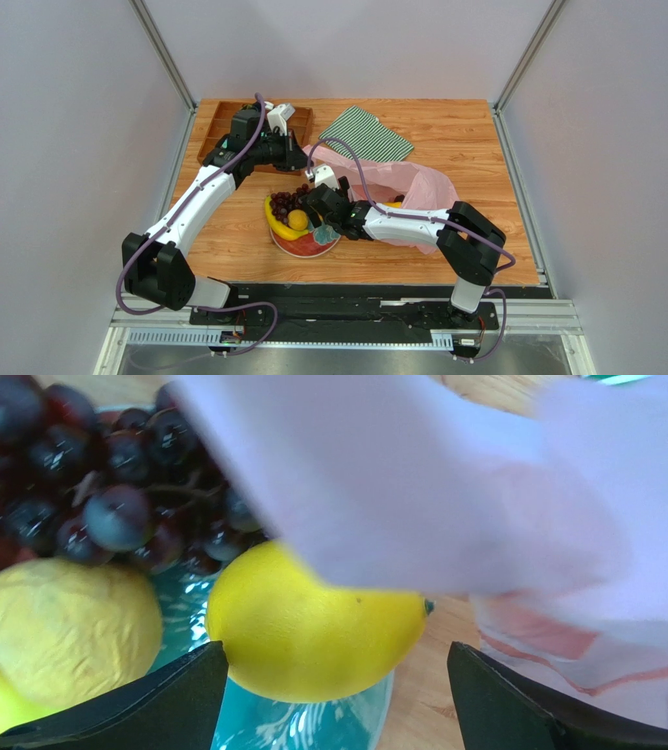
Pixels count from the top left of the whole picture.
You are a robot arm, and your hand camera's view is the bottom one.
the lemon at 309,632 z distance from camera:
142 millimetres
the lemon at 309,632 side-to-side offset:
9 millimetres to the left
